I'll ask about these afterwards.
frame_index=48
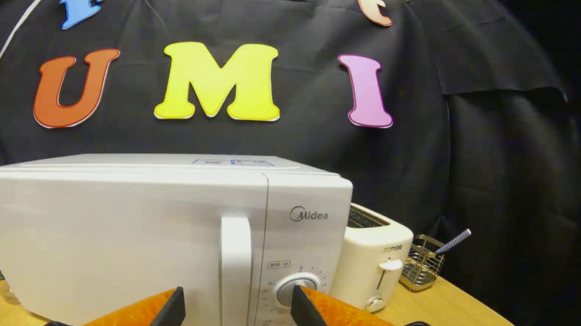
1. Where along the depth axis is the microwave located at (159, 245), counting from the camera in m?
The camera is 0.137 metres from the microwave located at (159, 245).
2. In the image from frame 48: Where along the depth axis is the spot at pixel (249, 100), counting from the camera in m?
Roughly 0.625 metres.
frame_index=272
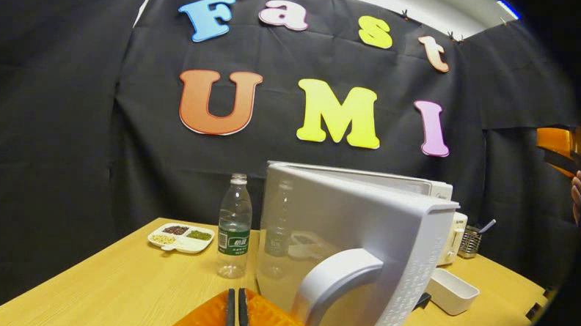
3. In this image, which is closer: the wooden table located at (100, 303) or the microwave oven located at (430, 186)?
The wooden table is nearer the lens.
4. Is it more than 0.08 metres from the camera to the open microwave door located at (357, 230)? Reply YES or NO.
YES
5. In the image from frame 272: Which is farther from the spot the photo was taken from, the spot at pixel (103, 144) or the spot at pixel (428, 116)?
It's the spot at pixel (428, 116).
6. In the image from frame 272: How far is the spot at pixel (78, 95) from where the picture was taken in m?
The depth is 0.511 metres.
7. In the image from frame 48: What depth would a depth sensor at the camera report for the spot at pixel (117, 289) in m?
0.128 metres or so.
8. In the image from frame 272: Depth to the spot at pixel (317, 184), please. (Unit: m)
Maybe 0.206 metres.
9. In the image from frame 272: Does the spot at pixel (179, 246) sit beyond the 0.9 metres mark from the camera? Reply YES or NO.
NO
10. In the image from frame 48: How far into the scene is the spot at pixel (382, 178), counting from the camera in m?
0.724 metres.
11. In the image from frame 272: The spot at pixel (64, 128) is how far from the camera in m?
Maybe 0.472 metres.
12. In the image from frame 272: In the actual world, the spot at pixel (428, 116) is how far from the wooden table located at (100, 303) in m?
About 1.274 metres apart.
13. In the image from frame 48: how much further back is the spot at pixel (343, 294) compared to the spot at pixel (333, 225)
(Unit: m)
Close to 0.085 metres.
